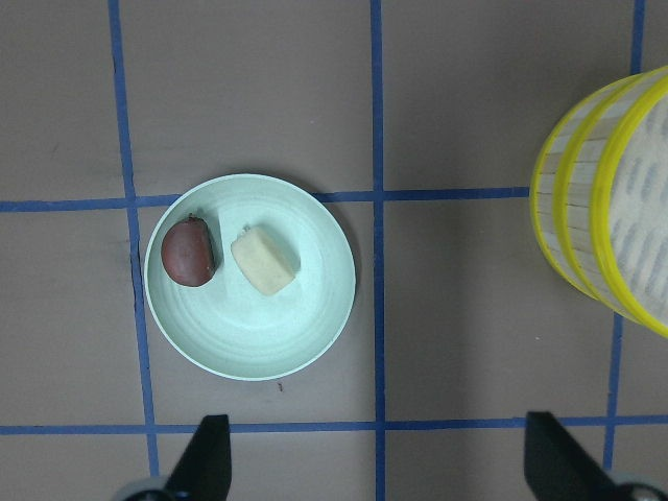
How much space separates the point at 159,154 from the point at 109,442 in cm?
31.0

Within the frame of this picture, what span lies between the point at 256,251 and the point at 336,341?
0.429ft

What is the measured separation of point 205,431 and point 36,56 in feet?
1.542

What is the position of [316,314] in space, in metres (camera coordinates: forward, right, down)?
(0.487, -0.020, 0.063)

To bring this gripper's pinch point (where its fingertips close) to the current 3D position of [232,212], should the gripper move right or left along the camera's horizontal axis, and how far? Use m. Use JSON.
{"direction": "left", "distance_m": 0.115}

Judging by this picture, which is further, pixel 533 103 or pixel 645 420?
pixel 645 420

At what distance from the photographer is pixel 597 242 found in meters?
0.357

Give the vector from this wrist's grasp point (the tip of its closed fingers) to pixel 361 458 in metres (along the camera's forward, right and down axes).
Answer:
(0.358, 0.014, 0.163)

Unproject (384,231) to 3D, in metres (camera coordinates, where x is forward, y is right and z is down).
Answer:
(0.480, 0.047, -0.021)

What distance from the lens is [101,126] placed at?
46.6 centimetres

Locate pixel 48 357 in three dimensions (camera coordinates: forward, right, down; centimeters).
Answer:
(50.3, -30.0, 10.9)

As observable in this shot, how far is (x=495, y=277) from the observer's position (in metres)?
0.486

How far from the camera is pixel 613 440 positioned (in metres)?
0.512

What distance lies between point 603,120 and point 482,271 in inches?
6.94

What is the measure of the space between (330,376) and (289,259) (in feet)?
0.428

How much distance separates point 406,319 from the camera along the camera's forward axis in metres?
0.494

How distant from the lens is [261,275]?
44.2 cm

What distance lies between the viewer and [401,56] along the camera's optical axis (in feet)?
1.492

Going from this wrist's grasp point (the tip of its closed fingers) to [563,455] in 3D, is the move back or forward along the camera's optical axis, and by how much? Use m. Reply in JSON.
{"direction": "back", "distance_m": 0.039}

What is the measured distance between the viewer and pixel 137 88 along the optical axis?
1.511 feet

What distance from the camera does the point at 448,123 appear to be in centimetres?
46.4

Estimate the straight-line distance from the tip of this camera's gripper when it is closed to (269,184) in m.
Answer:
0.326

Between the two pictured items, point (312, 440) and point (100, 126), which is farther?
point (312, 440)

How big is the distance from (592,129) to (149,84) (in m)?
0.392

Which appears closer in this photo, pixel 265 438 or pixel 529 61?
pixel 529 61
